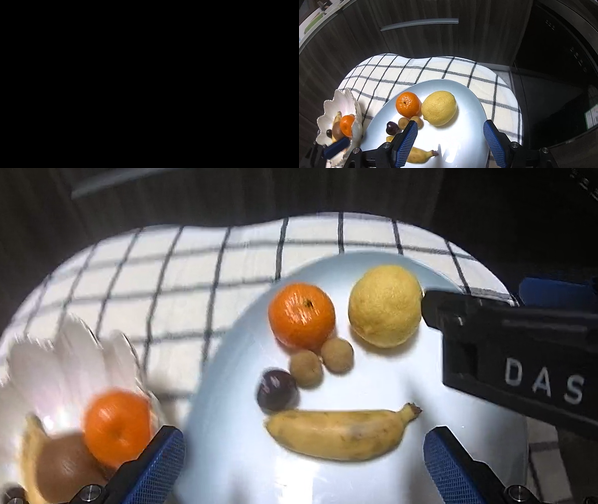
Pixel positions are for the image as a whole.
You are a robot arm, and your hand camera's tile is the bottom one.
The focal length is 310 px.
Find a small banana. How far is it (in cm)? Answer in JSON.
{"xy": [342, 435], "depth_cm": 17.2}
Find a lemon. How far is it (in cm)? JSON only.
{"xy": [385, 305], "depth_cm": 19.6}
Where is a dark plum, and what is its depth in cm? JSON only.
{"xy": [277, 390], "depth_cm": 19.1}
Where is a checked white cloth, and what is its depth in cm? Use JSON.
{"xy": [157, 283], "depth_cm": 28.1}
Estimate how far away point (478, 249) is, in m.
0.603
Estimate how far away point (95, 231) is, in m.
0.702
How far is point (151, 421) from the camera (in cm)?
14.3
